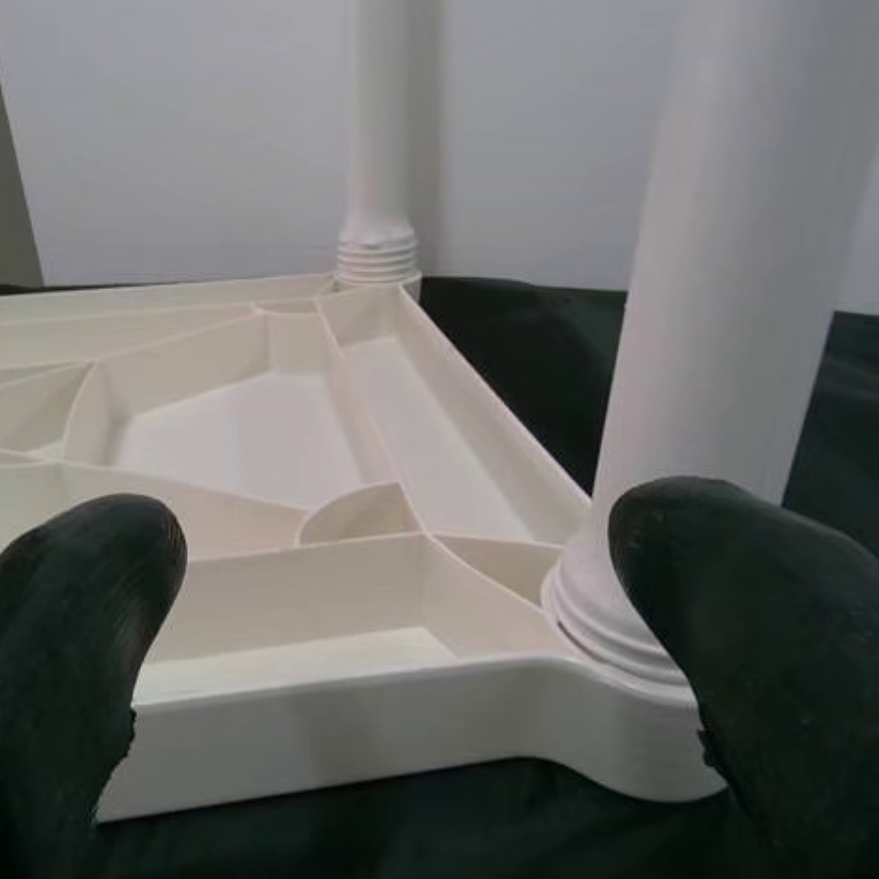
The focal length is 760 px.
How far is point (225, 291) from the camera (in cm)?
42.3
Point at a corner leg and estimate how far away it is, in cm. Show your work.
Pixel: (722, 282)
Opposite edges: (627, 304), (820, 358)
Size in the image = √((820 - 627)² + (358 - 304)²) = 200 px
True size ≈ 3.6 cm
Depth = focal length × true size / size in the image = 760 × 3.6 / 200 = 13.7 cm
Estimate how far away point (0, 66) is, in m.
0.537
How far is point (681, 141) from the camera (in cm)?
13.4
